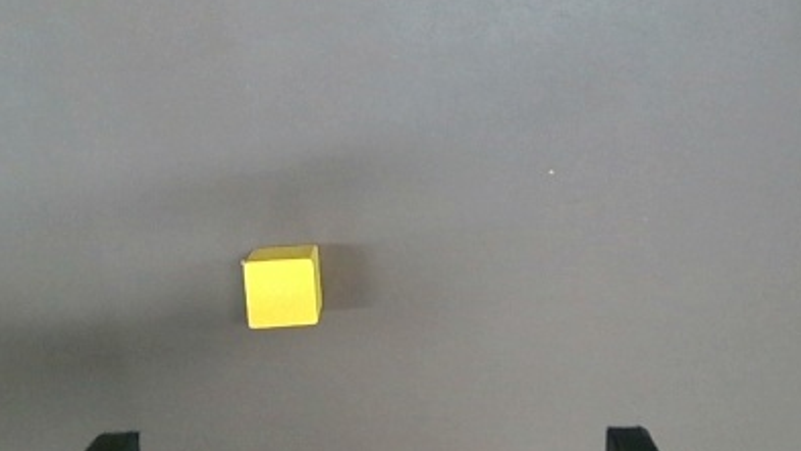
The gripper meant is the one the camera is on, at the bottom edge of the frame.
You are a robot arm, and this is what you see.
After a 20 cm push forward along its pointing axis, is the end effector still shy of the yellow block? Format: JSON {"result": true}
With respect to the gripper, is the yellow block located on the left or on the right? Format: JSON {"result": "left"}
